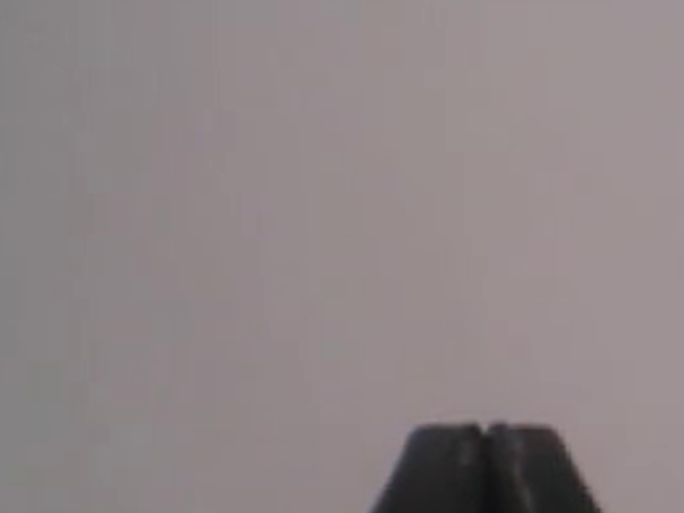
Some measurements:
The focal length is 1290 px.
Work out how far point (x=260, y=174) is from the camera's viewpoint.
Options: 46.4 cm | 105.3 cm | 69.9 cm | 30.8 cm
69.9 cm
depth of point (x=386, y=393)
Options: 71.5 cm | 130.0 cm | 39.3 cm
71.5 cm
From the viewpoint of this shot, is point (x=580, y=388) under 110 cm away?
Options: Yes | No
Yes
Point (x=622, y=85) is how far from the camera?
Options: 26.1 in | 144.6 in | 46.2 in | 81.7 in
26.1 in
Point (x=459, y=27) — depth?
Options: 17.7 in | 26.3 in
26.3 in
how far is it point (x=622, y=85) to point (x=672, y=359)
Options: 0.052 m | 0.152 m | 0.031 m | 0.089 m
0.152 m
